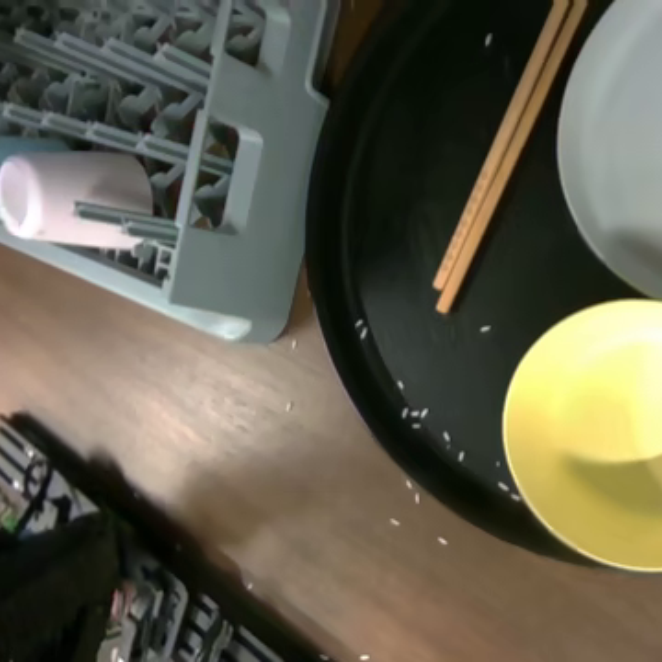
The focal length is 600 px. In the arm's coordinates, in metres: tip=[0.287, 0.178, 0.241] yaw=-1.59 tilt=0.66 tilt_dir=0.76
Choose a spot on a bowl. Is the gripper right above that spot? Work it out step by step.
Bowl: at (648, 433)
Going straight down, the gripper lands at: (623, 406)
Gap right in the image: about 0.012 m
Gap up in the image: about -0.013 m
Image right, in the arm's axes = (cos(yaw), sin(yaw)) = (cos(-1.59), sin(-1.59)) = (-0.019, -1.000)
Image up, in the arm's axes = (-sin(yaw), cos(yaw)) = (1.000, -0.019)
Move = gap right * image right + gap up * image up = 0.012 * (-0.019, -1.000) + (-0.013) * (1.000, -0.019) = (-0.013, -0.012) m
New position = tip + move = (0.287, 0.178) + (-0.013, -0.012) = (0.274, 0.166) m
Length of the move = sqrt((-0.013)^2 + (-0.012)^2) = 0.018 m
Lined up (within 0.02 m)? 0.018 < 0.02, so yes
